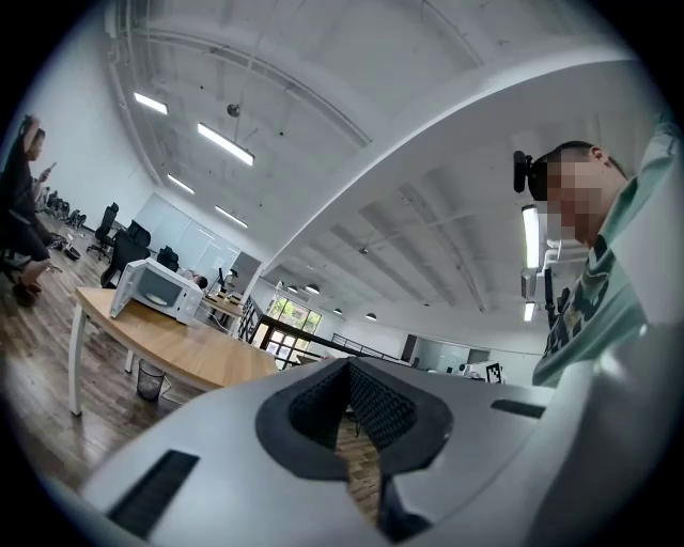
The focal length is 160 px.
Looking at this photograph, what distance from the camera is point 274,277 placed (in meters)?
7.47

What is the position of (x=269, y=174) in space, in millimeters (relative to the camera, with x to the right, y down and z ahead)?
(-1811, -2448, 3293)

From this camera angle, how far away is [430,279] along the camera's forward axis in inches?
178.33

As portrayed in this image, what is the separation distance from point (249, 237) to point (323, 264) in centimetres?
315.0

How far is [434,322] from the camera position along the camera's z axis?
19.195 feet

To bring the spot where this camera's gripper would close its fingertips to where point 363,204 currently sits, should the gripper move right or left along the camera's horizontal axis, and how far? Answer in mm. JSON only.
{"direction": "right", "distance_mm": 142}

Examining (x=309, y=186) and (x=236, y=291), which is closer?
(x=309, y=186)

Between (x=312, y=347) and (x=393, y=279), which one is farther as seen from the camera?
(x=312, y=347)

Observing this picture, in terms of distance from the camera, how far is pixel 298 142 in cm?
230.5

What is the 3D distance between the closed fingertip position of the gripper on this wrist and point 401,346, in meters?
7.25

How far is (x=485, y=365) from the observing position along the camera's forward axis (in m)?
0.27

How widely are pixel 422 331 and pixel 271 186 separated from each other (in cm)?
717.2

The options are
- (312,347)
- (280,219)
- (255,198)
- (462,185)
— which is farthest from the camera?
(312,347)

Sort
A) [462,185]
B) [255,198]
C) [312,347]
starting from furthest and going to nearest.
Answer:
[312,347]
[255,198]
[462,185]

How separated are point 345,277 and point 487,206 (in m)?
5.78

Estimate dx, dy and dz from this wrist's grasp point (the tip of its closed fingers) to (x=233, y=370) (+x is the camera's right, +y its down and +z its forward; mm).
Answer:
(-598, 442, 571)

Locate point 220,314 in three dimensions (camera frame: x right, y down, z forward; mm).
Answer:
(-3500, 1076, 3816)

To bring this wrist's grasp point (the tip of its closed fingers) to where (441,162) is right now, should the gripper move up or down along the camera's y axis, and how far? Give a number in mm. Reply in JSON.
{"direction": "up", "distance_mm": 684}

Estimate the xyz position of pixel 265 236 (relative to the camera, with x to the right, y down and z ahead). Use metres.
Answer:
(-3.166, -1.583, 5.930)

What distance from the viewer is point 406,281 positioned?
577.8cm

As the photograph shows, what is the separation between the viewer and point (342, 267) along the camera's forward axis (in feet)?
20.07

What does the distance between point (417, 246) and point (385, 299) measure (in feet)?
14.57

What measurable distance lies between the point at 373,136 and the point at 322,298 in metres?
7.11

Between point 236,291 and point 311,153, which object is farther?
point 236,291

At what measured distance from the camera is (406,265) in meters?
4.77

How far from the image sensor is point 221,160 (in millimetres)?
3177

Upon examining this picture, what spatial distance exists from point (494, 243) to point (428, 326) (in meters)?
4.49
